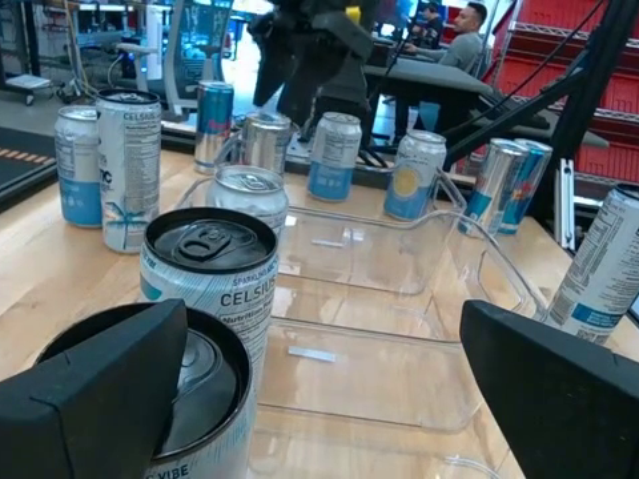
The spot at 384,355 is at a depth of 37.7 centimeters.
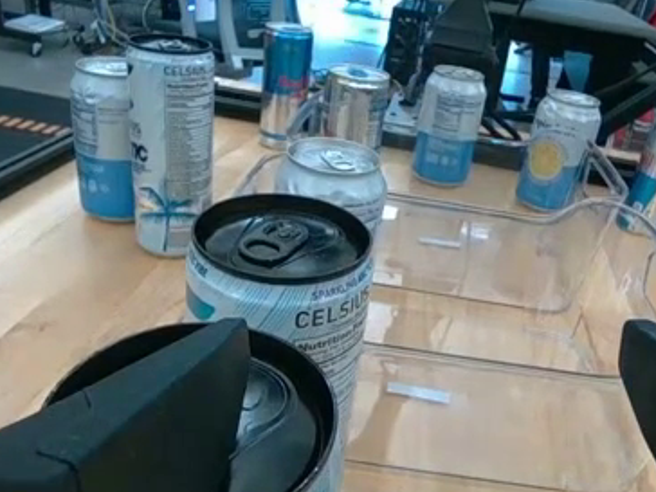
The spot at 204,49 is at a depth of 42.5 centimeters.
